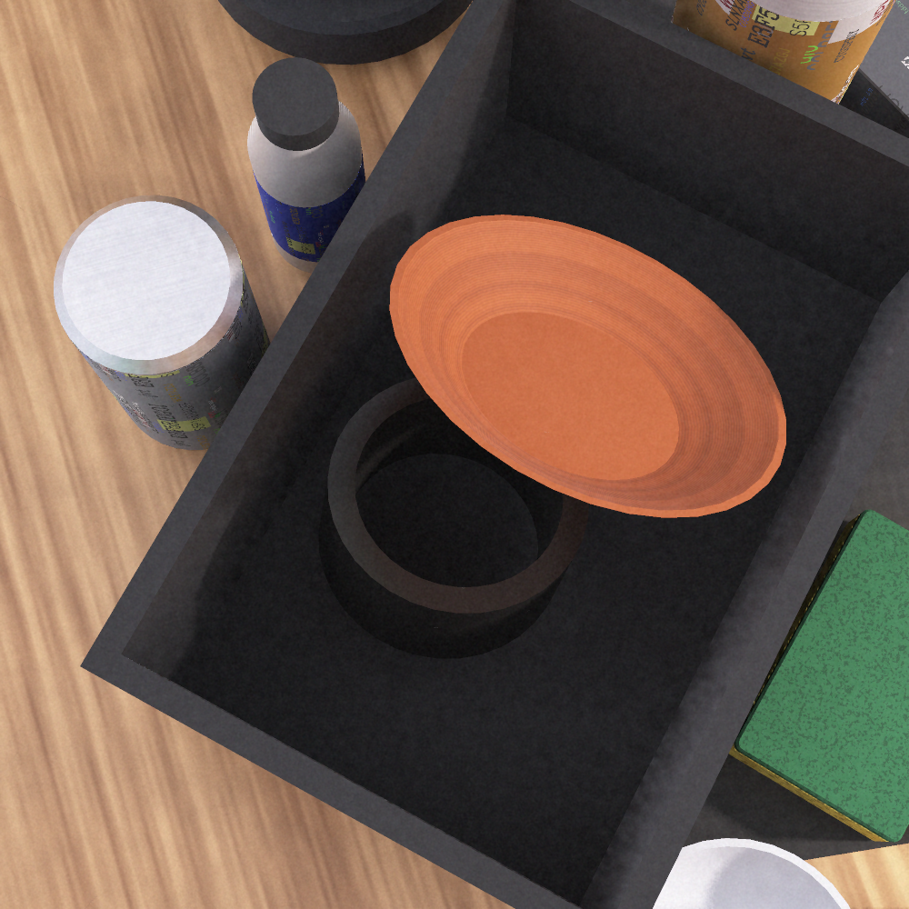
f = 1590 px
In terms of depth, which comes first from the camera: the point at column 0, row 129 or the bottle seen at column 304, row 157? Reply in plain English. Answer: The nearer one is the bottle seen at column 304, row 157.
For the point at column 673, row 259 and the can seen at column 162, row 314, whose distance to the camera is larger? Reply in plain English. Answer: The point at column 673, row 259 is more distant.
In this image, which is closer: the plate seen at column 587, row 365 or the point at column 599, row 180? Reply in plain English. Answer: Should be the plate seen at column 587, row 365.
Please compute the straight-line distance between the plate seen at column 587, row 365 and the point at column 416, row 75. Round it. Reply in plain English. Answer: That's roughly 8 in.
